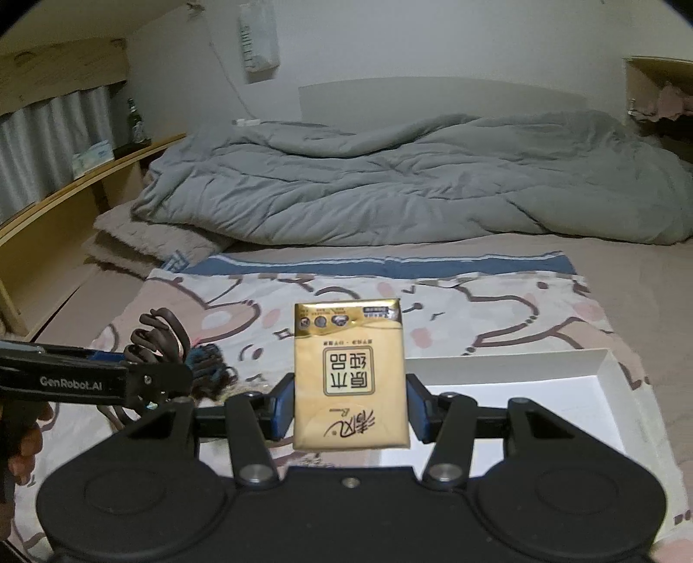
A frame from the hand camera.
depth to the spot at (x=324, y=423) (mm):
119
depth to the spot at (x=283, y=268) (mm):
677
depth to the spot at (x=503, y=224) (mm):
714
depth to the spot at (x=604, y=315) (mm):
430
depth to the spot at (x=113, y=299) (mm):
675
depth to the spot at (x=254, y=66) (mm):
919
